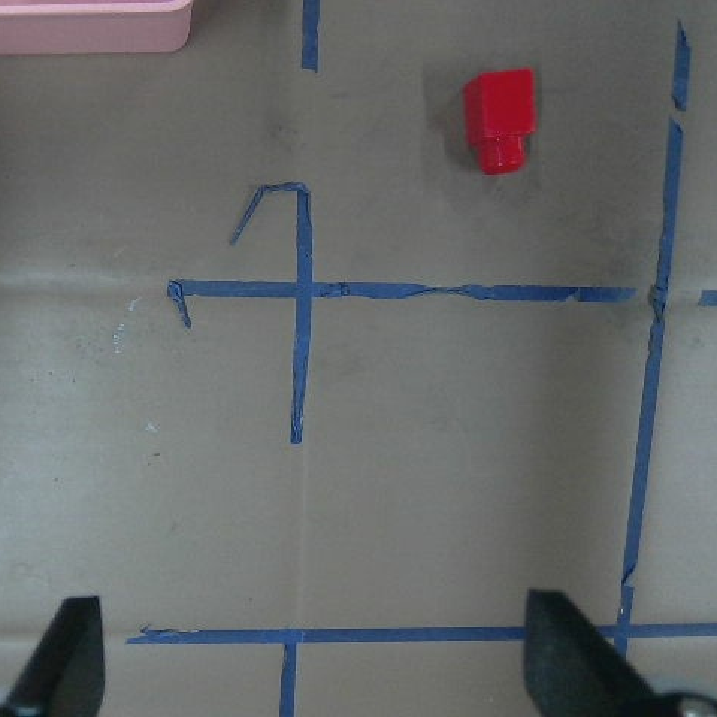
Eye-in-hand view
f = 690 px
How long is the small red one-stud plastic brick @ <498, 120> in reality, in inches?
2.3 in.
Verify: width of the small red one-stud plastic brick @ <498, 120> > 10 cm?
No.
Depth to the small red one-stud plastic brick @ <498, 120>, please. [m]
0.406 m.
